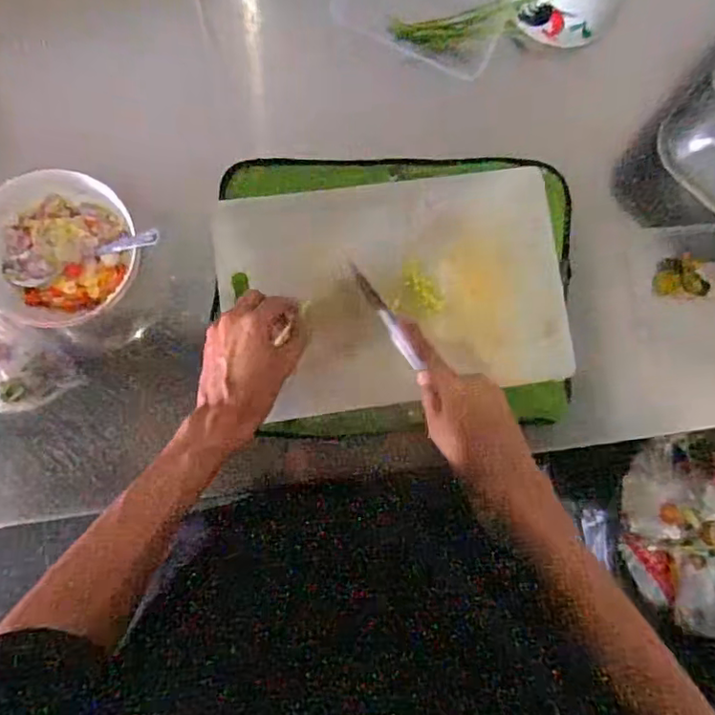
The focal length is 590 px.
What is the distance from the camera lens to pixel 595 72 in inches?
28.53

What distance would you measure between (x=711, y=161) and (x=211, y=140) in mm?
661

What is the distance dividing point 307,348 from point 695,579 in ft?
2.77

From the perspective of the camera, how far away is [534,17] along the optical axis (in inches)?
25.02

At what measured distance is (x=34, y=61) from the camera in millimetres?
750

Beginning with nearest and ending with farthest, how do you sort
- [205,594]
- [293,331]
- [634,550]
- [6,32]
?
[205,594] < [293,331] < [6,32] < [634,550]

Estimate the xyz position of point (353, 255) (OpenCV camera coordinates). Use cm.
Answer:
(-0.4, -10.2, 59.3)

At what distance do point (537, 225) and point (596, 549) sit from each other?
1.673ft

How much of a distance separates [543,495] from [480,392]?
10.1 cm

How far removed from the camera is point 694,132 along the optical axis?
59.7 centimetres

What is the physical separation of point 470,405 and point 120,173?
64.2 centimetres

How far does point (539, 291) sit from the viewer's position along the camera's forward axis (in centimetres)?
62.9

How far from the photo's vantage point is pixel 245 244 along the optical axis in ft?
1.93

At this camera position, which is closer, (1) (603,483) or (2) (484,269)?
(2) (484,269)

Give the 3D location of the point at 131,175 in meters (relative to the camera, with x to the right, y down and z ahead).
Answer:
(-0.331, -0.267, 0.865)

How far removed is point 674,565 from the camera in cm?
100.7

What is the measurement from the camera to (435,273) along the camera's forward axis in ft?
2.01

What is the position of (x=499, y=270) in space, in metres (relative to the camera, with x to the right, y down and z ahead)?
(0.151, -0.092, 0.629)

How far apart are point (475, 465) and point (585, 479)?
0.45m

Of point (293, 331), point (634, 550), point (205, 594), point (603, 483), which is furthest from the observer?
point (634, 550)

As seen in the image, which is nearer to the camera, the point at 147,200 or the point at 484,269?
the point at 484,269

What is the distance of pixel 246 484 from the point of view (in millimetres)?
488
